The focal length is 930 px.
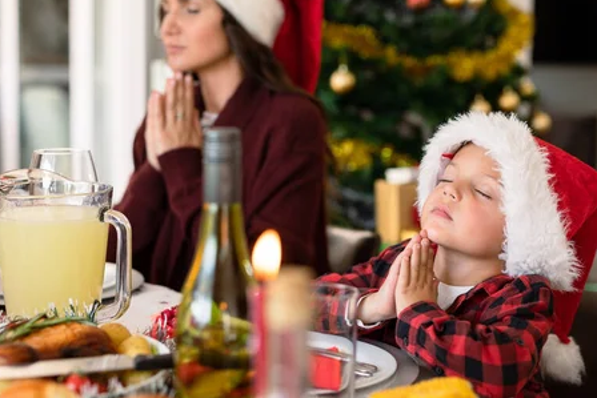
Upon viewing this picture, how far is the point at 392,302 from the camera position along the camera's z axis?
1183 mm

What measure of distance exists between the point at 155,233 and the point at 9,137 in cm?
299

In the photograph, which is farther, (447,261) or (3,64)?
(3,64)

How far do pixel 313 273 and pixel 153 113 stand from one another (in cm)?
51

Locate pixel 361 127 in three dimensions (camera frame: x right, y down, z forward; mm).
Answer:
(241, -275, 3559)

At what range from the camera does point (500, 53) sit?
3.66m

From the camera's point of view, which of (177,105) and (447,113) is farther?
(447,113)

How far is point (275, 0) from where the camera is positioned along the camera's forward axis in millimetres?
2192

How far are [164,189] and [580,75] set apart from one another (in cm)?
435

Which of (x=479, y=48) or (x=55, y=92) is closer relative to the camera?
(x=479, y=48)

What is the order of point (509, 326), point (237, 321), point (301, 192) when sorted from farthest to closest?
1. point (301, 192)
2. point (509, 326)
3. point (237, 321)

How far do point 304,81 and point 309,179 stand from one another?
1.36 ft

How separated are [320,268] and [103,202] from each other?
99 centimetres

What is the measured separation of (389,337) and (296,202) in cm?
74

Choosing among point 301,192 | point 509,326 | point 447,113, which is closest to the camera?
point 509,326

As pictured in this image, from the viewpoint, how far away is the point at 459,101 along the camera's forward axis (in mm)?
3582

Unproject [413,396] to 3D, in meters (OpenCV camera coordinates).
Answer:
(0.09, 0.15, 0.73)

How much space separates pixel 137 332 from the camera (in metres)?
0.97

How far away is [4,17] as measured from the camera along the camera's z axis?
464 centimetres

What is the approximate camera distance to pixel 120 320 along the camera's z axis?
1.22 meters

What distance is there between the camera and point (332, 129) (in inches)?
140

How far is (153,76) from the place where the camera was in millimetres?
3964

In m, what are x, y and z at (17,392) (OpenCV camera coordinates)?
(-0.19, 0.13, 0.62)
